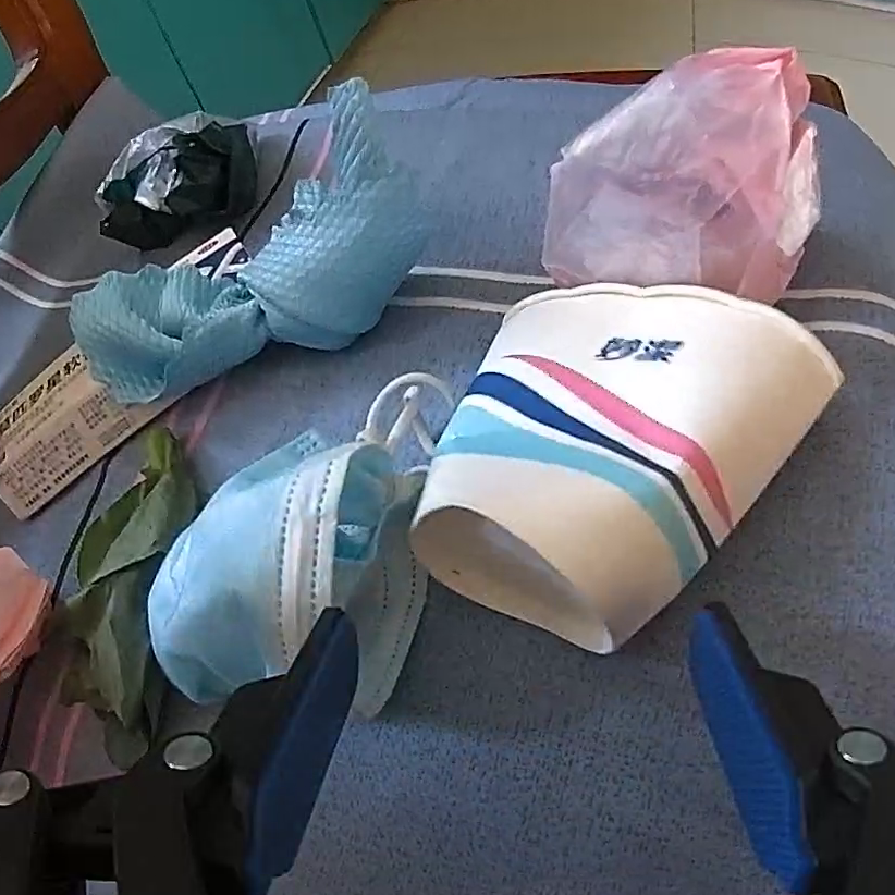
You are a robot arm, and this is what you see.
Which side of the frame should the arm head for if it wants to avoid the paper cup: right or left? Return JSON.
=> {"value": "left"}
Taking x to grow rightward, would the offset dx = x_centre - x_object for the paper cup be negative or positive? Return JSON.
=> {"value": "negative"}
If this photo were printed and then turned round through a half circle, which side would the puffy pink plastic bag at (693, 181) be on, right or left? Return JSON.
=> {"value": "left"}
